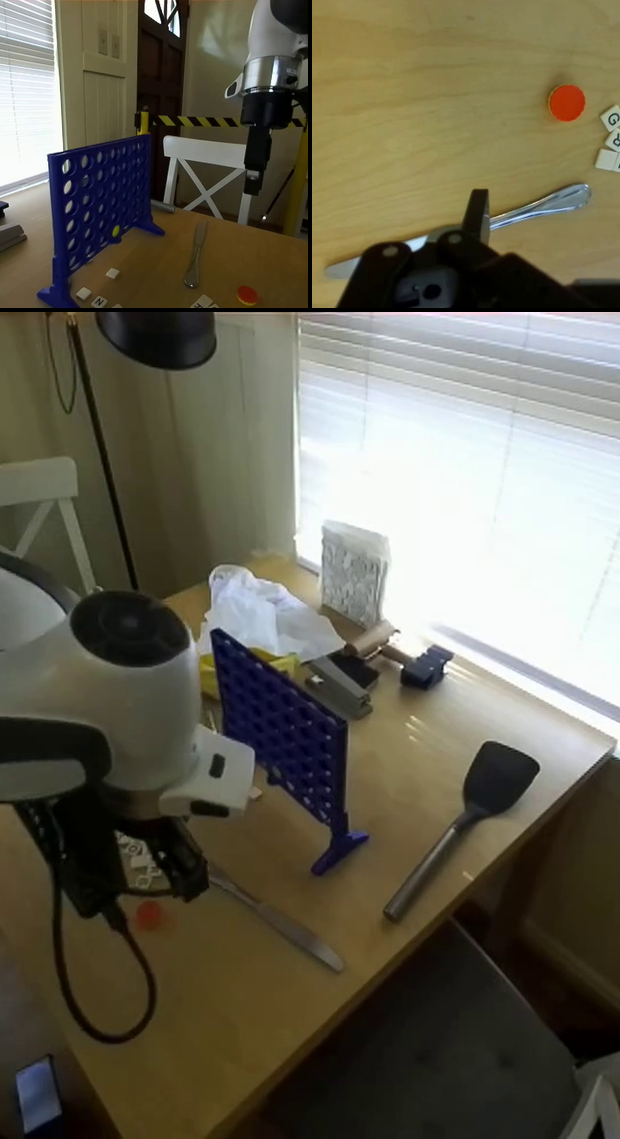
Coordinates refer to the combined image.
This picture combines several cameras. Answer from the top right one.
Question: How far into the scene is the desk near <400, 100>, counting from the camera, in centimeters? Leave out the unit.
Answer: 30.3

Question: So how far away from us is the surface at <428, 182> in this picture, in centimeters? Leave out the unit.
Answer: 32.6

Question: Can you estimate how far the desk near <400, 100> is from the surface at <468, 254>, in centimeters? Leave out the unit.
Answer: 21.5

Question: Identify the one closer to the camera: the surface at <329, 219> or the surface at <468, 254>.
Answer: surface at <468, 254>

